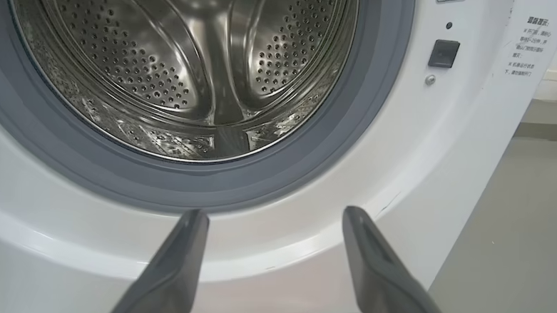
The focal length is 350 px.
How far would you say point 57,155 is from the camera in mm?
300

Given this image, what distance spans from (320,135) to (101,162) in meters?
0.208

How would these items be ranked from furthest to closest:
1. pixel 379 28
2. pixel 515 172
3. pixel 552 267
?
pixel 515 172, pixel 552 267, pixel 379 28

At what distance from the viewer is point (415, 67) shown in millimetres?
303

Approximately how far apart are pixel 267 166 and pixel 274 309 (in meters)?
0.189

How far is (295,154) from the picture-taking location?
35.0 centimetres

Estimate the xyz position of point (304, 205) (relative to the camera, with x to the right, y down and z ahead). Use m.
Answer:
(0.027, 0.051, 0.357)

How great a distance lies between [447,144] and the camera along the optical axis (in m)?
0.323

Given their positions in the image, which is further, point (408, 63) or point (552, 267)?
point (552, 267)

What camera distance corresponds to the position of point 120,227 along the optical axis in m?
0.342

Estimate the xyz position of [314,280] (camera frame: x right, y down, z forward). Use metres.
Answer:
(0.043, 0.145, 0.393)

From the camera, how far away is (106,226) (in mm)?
342

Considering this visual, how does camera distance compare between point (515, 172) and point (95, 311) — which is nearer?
point (95, 311)

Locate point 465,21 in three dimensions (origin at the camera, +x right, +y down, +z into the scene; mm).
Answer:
(150, -109, 285)

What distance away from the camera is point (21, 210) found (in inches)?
12.68

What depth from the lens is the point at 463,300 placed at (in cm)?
67.2

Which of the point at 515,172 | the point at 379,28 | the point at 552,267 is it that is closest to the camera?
the point at 379,28

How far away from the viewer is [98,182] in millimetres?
317

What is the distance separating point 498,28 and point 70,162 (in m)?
0.375

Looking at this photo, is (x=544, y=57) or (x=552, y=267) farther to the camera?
(x=552, y=267)

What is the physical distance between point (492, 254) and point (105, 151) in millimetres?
867

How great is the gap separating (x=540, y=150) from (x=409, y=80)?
4.347 feet

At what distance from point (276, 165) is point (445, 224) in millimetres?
187
